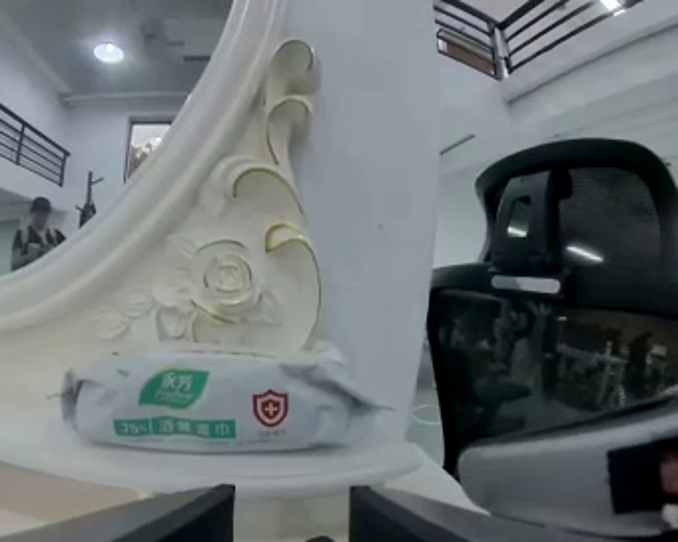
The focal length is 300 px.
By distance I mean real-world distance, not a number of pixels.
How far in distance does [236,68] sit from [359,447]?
0.32m

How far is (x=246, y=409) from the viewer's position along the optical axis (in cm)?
13.7

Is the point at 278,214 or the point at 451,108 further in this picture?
the point at 451,108

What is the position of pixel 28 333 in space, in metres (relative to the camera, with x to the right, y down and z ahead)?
(-0.273, 0.040, 0.180)

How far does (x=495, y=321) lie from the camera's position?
1.520ft

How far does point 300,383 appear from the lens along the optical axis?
0.494 ft

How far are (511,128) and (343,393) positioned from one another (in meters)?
3.09

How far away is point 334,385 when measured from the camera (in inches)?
6.35

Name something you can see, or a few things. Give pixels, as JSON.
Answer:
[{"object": "oval mirror", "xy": [74, 98]}]

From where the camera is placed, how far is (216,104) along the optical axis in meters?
0.24

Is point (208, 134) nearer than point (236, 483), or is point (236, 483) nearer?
point (236, 483)

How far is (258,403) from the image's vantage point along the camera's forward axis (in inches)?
5.48

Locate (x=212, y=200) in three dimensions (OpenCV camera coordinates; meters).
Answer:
(-0.103, -0.063, 0.242)

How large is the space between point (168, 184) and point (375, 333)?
0.26 m

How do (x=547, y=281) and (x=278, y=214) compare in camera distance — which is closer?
(x=278, y=214)

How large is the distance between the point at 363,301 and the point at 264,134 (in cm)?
19.5

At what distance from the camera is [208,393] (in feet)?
0.44

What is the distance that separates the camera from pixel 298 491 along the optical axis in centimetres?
12.9
